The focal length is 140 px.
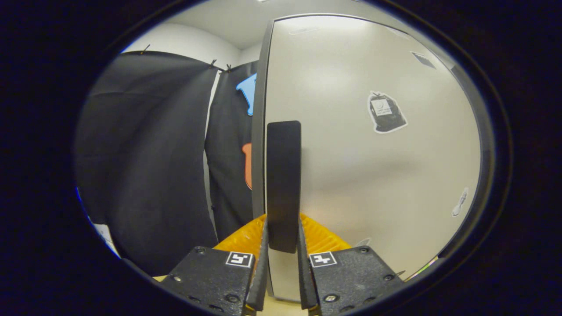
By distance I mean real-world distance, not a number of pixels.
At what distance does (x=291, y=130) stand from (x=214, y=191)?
111.1cm

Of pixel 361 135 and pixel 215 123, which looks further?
pixel 215 123

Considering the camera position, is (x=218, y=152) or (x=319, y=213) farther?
(x=218, y=152)

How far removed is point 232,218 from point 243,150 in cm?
60.6

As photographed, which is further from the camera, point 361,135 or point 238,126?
point 238,126

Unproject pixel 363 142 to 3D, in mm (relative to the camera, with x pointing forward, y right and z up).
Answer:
(126, 84, 22)

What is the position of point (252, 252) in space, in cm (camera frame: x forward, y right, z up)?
(7.3, -1.9, -6.7)

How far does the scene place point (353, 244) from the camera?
12.3 centimetres

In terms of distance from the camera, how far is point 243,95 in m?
0.914

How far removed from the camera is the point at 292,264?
6.01 inches

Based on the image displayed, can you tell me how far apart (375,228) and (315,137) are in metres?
0.136

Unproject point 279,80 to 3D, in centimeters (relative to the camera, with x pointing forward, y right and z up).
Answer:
(16.4, -0.3, 12.5)

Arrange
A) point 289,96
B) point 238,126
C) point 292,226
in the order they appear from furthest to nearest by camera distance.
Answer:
point 238,126, point 289,96, point 292,226

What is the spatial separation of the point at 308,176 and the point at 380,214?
9.6 centimetres

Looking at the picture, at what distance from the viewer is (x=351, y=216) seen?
0.127 m

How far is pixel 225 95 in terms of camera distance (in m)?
0.988

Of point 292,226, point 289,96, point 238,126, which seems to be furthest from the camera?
point 238,126

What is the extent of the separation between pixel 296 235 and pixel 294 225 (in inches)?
0.45

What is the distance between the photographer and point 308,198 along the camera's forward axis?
146 mm

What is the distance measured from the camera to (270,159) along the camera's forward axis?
119mm

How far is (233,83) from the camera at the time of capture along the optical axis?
968 mm

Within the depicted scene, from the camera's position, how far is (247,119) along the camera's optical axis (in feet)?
2.988

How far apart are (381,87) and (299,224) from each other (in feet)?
0.623
